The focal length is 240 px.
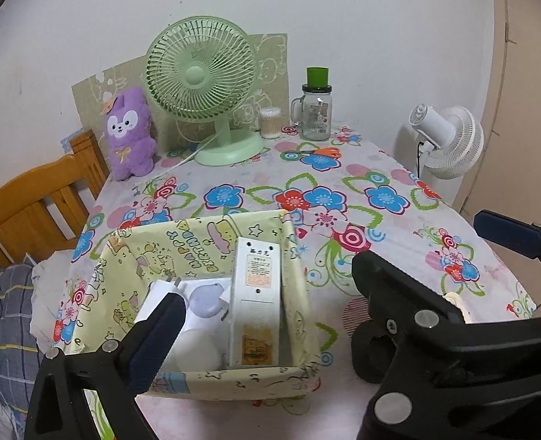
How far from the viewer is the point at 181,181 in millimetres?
485

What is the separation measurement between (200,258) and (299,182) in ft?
0.83

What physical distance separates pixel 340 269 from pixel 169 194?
1.149 feet

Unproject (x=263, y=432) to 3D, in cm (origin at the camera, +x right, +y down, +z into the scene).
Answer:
(-0.9, 19.1, 15.4)

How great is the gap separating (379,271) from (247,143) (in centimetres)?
51.2

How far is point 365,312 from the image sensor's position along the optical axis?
24.1 centimetres

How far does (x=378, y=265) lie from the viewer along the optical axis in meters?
0.08

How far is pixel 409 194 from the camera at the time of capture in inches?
15.53

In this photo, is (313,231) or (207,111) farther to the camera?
(207,111)

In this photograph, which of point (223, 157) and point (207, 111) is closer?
point (207, 111)

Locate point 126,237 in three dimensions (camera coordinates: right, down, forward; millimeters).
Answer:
(-158, 18, 229)

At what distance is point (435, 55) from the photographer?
585mm

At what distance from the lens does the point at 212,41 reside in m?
0.32

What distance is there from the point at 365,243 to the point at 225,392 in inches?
10.41

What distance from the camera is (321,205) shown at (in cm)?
38.7

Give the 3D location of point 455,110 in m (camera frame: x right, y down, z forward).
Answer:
(0.650, -0.398, 0.598)

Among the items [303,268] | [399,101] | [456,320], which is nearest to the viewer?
[456,320]

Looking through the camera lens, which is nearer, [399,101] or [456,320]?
[456,320]

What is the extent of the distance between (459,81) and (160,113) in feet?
3.79

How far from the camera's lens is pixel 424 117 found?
0.59 m

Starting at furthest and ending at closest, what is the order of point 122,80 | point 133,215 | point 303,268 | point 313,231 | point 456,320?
point 122,80, point 133,215, point 313,231, point 303,268, point 456,320

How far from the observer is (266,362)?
18.0cm

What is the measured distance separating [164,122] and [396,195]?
1.929 feet
